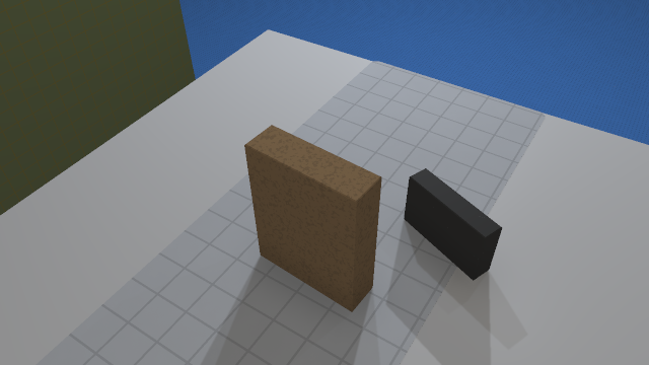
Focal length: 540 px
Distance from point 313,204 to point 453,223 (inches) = 5.6
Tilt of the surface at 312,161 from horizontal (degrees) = 0
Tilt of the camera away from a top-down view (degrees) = 47
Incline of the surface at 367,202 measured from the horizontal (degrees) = 90
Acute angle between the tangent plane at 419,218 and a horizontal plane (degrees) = 90
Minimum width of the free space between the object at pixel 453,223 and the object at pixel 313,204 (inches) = 3.1
